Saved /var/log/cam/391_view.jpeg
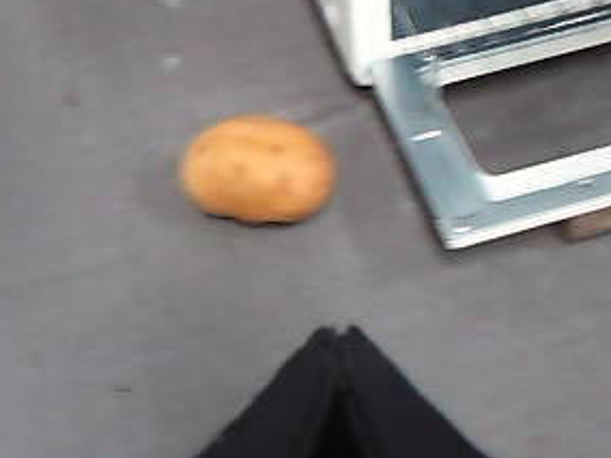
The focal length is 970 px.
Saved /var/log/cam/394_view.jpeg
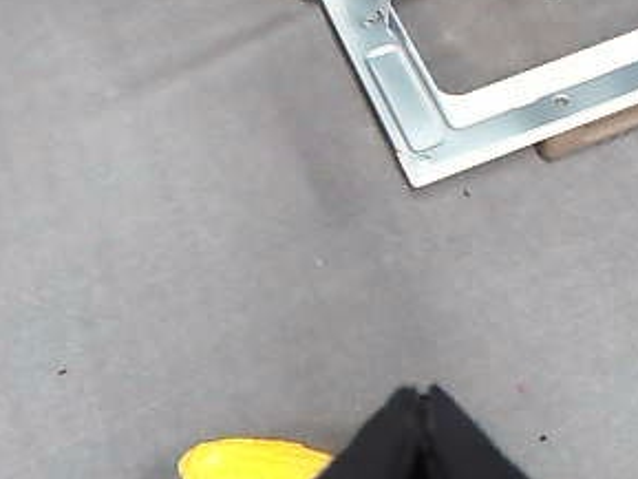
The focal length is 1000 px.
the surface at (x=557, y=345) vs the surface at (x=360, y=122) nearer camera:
the surface at (x=557, y=345)
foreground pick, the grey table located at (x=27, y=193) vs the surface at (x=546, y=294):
the surface at (x=546, y=294)
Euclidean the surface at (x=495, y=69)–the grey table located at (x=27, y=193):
265 mm
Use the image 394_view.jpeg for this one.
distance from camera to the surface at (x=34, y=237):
547 mm
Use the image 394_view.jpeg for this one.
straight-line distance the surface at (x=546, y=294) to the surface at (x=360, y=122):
145 mm
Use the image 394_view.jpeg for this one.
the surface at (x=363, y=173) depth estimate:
533 mm
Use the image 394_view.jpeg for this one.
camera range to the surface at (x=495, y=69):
552 mm
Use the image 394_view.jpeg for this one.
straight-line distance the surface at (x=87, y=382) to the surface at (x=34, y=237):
93 mm
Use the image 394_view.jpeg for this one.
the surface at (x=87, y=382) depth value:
499 mm
